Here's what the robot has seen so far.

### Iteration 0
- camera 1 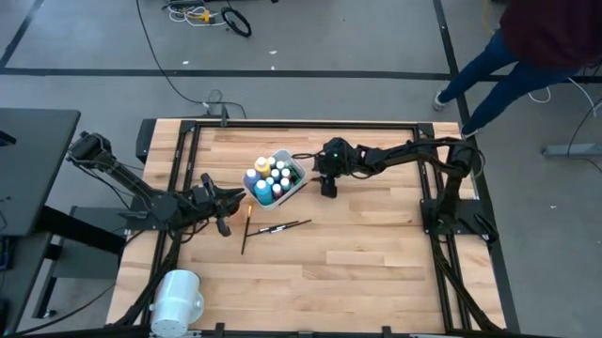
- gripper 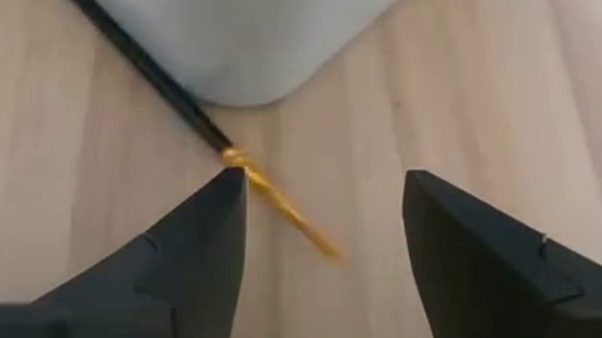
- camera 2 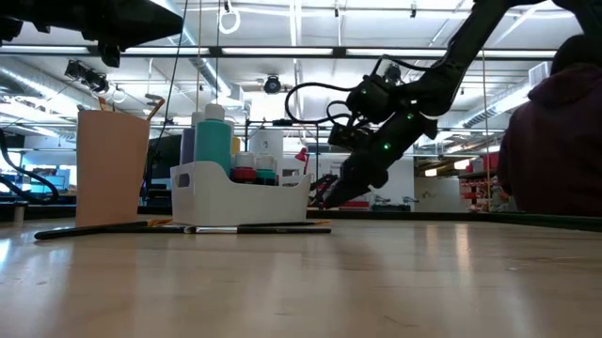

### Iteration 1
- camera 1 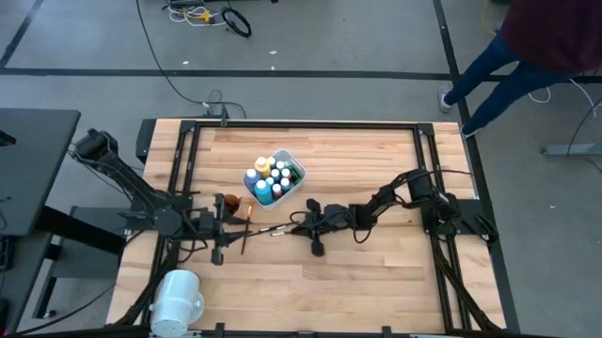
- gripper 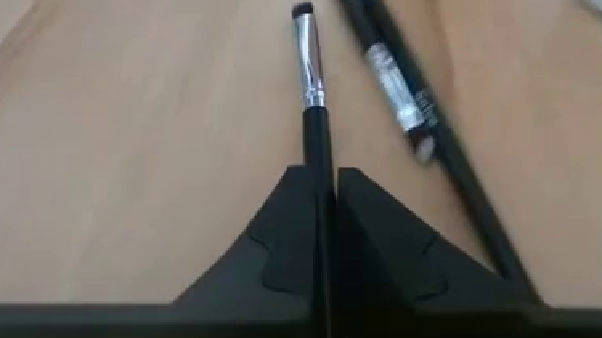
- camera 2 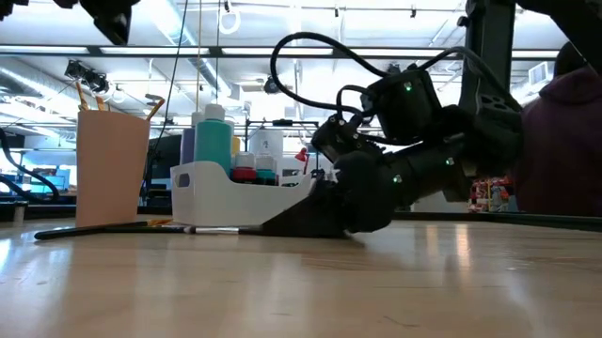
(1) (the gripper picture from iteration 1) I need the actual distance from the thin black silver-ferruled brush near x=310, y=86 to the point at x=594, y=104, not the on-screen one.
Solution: 6.8 cm
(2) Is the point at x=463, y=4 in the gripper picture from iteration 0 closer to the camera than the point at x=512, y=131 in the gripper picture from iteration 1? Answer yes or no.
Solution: no
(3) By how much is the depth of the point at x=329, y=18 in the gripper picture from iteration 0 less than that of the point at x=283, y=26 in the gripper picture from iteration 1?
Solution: 3.7 cm
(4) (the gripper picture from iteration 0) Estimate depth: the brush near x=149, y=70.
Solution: 14.4 cm
